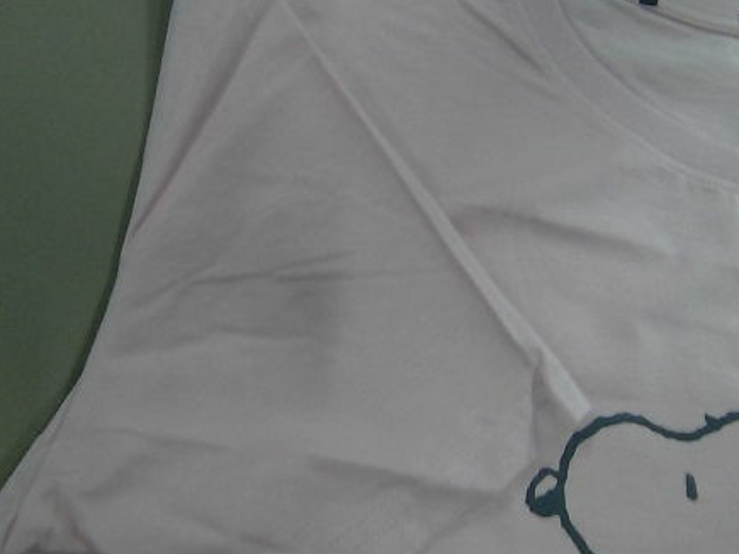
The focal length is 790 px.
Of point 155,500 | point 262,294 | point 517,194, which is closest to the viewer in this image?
point 155,500

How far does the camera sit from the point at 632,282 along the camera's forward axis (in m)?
0.294

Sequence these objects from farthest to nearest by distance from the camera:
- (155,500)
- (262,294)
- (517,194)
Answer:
(517,194)
(262,294)
(155,500)

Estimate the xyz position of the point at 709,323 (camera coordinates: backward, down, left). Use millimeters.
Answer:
(-298, 17, -126)

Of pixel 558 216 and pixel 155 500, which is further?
pixel 558 216

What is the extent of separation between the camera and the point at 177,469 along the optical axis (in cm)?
24.1

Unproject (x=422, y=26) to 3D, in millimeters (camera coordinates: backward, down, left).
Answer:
(-296, -95, -20)

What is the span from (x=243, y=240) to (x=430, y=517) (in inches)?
4.25

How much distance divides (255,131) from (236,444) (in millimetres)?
105

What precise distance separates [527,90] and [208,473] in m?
0.180

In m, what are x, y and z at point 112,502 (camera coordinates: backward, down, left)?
(-0.235, 0.067, 0.076)

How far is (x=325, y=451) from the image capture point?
0.252m

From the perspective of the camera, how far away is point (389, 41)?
0.291 metres

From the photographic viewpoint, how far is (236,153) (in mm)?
268

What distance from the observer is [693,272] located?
0.301 m

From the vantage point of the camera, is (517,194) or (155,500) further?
(517,194)

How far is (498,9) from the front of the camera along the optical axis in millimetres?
305

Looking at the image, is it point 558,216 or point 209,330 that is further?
point 558,216

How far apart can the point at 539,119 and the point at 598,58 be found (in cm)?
3.9

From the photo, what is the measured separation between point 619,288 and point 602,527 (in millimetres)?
83

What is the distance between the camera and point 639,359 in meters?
0.288

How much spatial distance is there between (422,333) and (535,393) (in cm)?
4.4

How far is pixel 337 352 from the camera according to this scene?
262 mm
